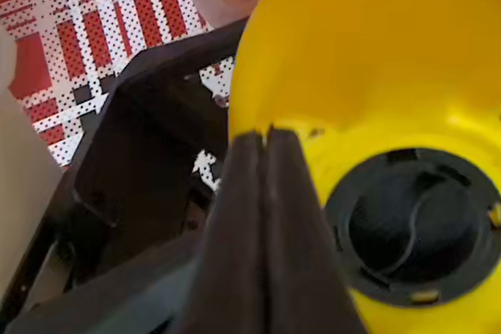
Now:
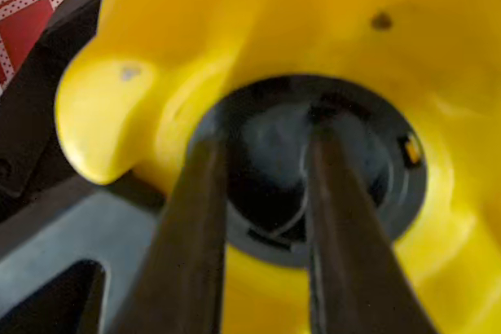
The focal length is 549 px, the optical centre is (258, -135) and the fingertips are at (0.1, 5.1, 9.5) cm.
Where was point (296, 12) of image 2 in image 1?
[431, 100]
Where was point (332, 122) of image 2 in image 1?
[443, 187]
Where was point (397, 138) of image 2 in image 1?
[487, 205]
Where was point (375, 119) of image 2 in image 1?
[474, 189]
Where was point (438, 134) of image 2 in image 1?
out of view
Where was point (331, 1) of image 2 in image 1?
[457, 98]
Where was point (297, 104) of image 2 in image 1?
[413, 170]
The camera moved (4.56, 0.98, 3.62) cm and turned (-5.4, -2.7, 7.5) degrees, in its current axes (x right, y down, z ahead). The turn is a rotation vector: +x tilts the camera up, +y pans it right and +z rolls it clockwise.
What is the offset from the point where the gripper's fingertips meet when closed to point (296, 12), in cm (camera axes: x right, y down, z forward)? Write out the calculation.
Match in image 1: (431, 100)
Lens distortion: small
With the camera's turn undone = (431, 100) rotated by (5.4, 2.7, -7.5) degrees = (479, 19)
Disparity in x = 479 - 296 = 183 px
Pixels from centre = 479 - 258 = 221 px
Depth = (focal length · move right - pixels from centre · move ahead) / disparity = (549 · 4.56 - 221 · 3.62) / 183 = (2503.44 - 800.02) / 183 = 1703.42 / 183 = 9.3 cm
Right of the camera ≈ 0.6 cm
Down from the camera ≈ 2.3 cm
Offset = (right, down, depth) - fingertips = (0.6, 2.3, 9.3) - (0.1, 5.1, 9.5) = (0.5, -2.8, -0.2) cm
Is that point where the fingertips would close? no
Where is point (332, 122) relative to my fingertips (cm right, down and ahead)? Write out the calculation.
Match in image 1: (443, 187)
Lens distortion: small
With the camera's turn undone = (443, 187) rotated by (5.4, 2.7, -7.5) degrees = (499, 99)
Disparity in x = 499 - 332 = 167 px
Pixels from centre = 499 - 258 = 241 px
Depth = (focal length · move right - pixels from centre · move ahead) / disparity = (549 · 4.56 - 241 · 3.62) / 167 = (2503.44 - 872.42) / 167 = 1631.02 / 167 = 9.8 cm
Right of the camera ≈ 1.3 cm
Down from the camera ≈ 4.3 cm
Offset = (right, down, depth) - fingertips = (1.3, 4.3, 9.8) - (0.1, 5.1, 9.5) = (1.2, -0.8, 0.3) cm
Is that point where the fingertips would close? maybe
